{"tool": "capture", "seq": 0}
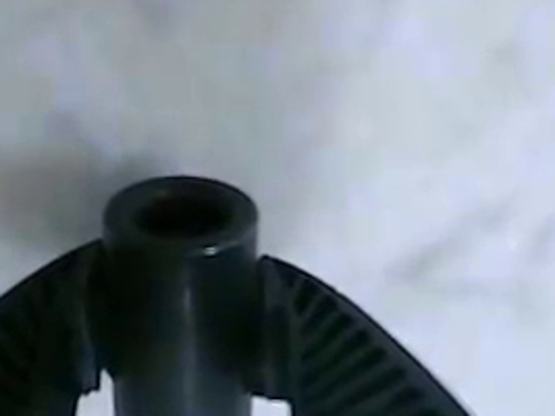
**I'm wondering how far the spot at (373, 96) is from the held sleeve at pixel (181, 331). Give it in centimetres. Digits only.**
4.0

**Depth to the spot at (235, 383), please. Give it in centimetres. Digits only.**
11.5

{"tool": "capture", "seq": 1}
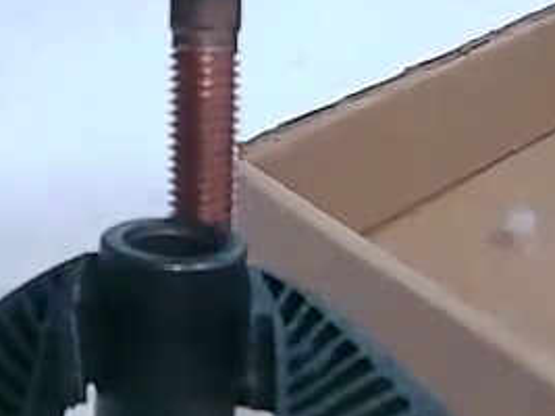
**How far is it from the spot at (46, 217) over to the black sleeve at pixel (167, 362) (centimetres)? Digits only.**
18.1

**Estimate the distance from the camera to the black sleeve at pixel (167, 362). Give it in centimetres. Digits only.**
11.4

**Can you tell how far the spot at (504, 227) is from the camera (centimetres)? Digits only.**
25.6

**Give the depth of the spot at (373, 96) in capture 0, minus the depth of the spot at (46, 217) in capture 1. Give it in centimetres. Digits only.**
-16.0

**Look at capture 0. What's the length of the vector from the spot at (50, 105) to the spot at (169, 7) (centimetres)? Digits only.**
1.9

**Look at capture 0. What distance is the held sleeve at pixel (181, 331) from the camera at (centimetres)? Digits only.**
10.8

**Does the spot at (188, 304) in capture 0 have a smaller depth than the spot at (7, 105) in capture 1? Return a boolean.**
true

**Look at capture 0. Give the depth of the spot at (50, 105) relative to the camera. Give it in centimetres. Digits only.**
11.6

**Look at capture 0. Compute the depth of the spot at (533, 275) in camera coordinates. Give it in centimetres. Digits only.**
14.0

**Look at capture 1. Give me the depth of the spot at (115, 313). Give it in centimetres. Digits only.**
11.4

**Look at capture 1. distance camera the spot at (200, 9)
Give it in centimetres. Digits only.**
11.8

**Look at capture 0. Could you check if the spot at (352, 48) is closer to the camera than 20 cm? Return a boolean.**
true

